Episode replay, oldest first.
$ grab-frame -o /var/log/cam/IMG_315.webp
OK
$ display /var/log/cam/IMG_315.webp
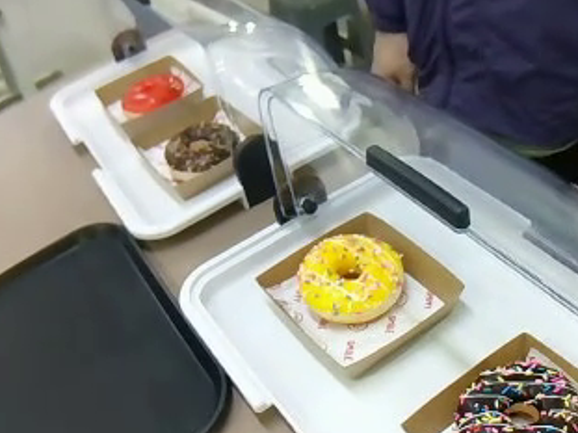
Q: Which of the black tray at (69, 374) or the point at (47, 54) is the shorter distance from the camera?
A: the black tray at (69, 374)
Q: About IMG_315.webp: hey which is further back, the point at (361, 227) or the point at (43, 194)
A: the point at (43, 194)
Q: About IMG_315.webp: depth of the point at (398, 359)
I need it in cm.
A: around 54.2 centimetres
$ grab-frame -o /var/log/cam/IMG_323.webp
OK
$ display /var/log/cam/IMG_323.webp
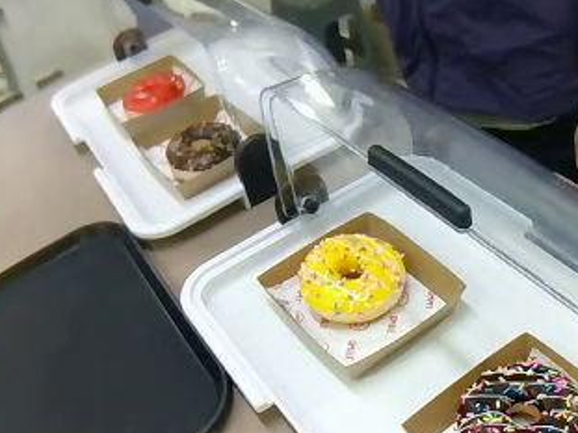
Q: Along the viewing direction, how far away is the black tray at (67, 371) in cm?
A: around 61.9 centimetres
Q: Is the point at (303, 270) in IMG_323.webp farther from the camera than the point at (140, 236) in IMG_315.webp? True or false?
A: false
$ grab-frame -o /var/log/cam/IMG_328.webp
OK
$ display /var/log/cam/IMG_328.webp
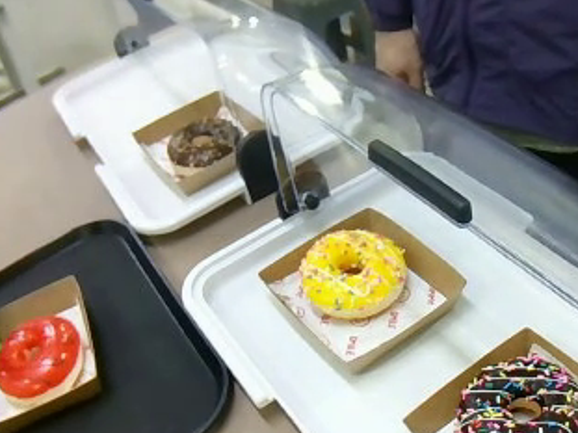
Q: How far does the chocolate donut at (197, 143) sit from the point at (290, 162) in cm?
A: around 19.4 centimetres
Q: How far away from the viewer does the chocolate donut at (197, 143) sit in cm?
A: around 80.5 centimetres
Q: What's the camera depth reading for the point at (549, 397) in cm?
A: around 43.6 centimetres
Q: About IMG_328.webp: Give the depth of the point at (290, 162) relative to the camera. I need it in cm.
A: around 65.0 centimetres
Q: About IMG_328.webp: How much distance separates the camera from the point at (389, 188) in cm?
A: around 70.2 centimetres
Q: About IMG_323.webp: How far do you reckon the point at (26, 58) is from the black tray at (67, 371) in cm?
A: around 258.5 centimetres
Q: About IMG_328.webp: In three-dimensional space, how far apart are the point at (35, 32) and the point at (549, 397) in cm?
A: around 291.3 centimetres
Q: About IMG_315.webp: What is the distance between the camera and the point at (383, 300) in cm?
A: around 56.3 centimetres
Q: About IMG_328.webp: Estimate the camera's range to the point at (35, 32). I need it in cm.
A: around 284.1 centimetres
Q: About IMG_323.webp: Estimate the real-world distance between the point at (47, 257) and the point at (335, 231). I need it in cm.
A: around 35.1 centimetres
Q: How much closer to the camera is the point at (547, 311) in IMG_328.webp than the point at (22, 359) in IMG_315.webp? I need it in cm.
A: 10.8 centimetres
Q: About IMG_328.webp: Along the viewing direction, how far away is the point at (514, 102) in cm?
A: around 66.9 centimetres
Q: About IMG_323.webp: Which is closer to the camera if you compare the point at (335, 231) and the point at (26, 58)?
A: the point at (335, 231)
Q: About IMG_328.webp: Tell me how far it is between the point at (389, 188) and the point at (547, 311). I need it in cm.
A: around 22.8 centimetres
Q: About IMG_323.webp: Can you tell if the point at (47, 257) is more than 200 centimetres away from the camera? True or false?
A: false
